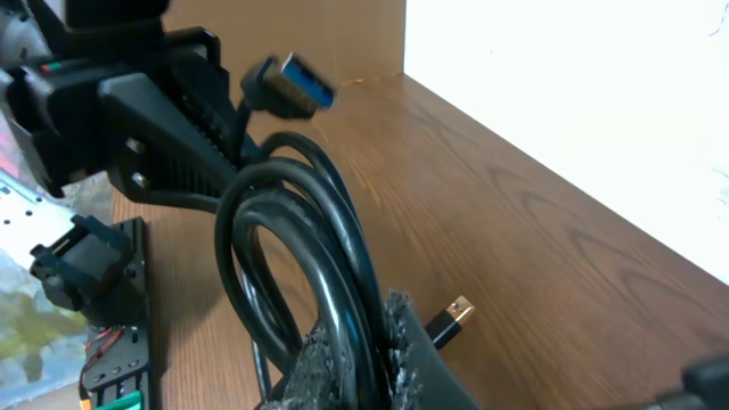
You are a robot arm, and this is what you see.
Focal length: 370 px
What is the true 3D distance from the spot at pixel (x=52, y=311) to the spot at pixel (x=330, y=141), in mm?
998 millimeters
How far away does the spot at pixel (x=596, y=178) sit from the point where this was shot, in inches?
25.3 inches
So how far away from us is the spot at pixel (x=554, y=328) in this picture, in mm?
471 millimeters
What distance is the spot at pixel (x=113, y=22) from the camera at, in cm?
15.7 centimeters
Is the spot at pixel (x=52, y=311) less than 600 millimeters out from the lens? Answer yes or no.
No
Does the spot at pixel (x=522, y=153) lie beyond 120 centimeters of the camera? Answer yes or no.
No
